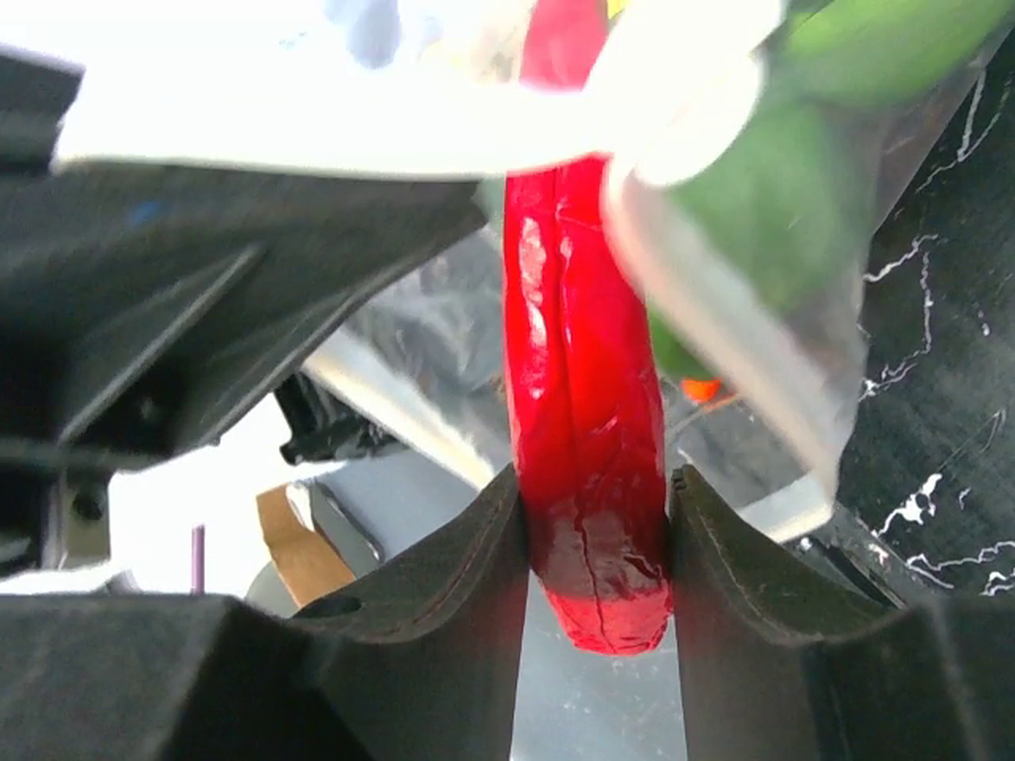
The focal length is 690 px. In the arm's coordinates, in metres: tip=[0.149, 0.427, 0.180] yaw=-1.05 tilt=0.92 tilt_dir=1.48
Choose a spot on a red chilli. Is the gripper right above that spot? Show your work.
Red chilli: pixel (581, 381)
Where the gripper would land: (918, 321)
Error right in the image ≈ 0.020 m (measured in the arm's xy plane; from this camera angle, the point appears left of the landing spot)
Error up in the image ≈ 0.036 m (measured in the arm's xy plane; from this camera angle, the point appears below the landing spot)
Image right, in the arm's axes = (cos(yaw), sin(yaw)) = (cos(-1.05), sin(-1.05)) = (0.498, -0.867)
Image up, in the arm's axes = (-sin(yaw), cos(yaw)) = (0.867, 0.498)
Move = error right × image right + error up × image up = 0.020 × (0.498, -0.867) + 0.036 × (0.867, 0.498) = (0.041, 0.001) m
Target = tip + move = (0.149, 0.427) + (0.041, 0.001) = (0.190, 0.428) m
Distance to move = √(0.041² + 0.001²) = 0.041 m
Lined up (within 0.02 m)? 0.041 ≥ 0.02, so no
